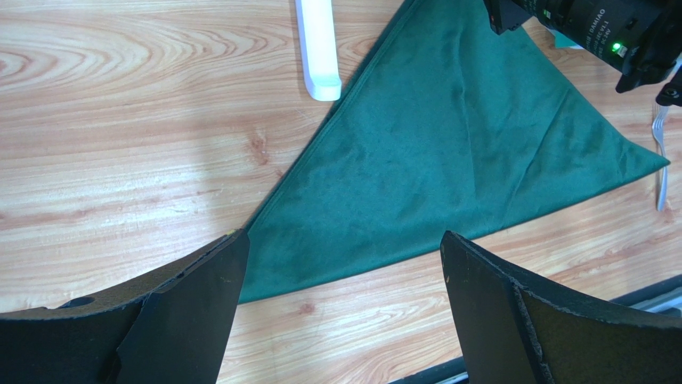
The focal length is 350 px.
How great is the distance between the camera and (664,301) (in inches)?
22.15

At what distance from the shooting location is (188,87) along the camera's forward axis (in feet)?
1.004

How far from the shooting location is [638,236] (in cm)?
53.2

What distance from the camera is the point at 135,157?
0.296 meters

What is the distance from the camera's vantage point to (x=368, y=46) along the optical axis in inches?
14.14

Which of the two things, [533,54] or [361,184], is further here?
[533,54]

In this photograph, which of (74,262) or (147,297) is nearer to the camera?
(147,297)

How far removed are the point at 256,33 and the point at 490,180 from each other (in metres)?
0.311

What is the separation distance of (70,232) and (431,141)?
1.166 ft

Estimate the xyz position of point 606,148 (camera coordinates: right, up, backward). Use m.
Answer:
(0.372, 0.067, -0.488)

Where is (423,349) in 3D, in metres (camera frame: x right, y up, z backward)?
(0.093, -0.185, -0.414)

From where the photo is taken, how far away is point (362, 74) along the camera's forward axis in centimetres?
35.9

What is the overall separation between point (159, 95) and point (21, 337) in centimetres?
29.8

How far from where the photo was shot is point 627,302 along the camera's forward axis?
0.537m

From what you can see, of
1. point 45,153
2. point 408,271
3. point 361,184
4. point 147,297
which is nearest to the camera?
point 147,297

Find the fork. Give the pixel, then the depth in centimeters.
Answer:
[658, 130], 52.7 centimeters

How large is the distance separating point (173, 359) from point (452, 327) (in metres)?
0.401

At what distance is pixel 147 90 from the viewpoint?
296 millimetres
